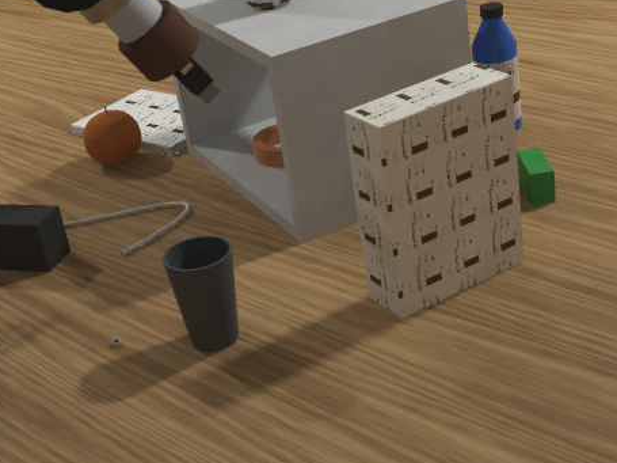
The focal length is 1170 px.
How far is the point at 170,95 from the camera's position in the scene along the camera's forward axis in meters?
1.891

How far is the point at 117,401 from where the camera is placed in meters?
1.170

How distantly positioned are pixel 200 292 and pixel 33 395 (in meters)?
0.205

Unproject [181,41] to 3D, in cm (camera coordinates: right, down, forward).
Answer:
(-13.4, -20.0, 123.1)

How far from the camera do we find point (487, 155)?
3.991 ft

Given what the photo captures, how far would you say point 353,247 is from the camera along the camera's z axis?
4.534ft

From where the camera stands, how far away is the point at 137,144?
1.686 m

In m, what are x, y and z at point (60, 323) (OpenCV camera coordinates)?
(-0.282, 0.105, 1.322)

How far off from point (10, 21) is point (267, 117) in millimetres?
994

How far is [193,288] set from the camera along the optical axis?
1180 millimetres

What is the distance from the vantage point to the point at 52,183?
1680mm

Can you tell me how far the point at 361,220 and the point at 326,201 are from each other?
18.0 cm

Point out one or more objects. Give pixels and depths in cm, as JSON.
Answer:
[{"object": "cup", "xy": [205, 289], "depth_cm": 118.2}, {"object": "box", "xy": [16, 236], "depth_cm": 142.7}, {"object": "block", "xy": [536, 175], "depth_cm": 139.3}]

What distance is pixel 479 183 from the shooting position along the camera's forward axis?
4.015ft
